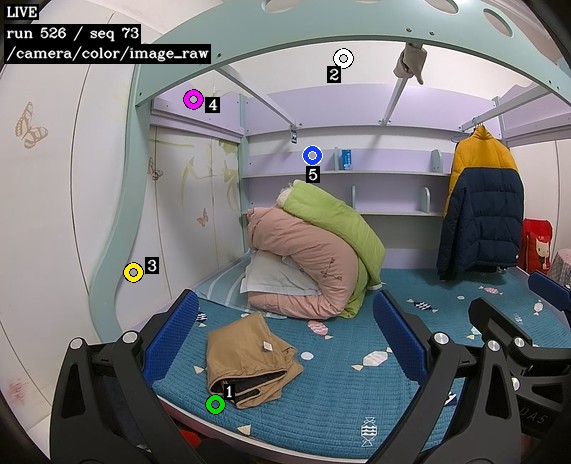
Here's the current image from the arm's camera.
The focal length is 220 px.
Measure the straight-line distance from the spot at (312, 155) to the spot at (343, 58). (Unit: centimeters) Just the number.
76.5

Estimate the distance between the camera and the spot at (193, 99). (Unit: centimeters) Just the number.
90.2

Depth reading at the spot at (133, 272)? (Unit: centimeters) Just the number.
69.0

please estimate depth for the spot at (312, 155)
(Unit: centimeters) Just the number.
136.3

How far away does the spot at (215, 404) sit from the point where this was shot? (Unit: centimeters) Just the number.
45.0

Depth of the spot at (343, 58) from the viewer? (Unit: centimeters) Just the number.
113.1

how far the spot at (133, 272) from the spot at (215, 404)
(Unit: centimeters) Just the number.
56.4

